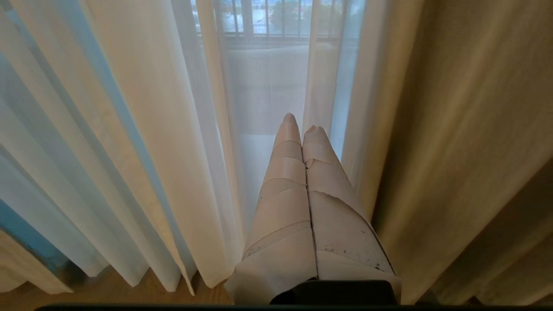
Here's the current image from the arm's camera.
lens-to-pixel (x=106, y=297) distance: 1.11 m
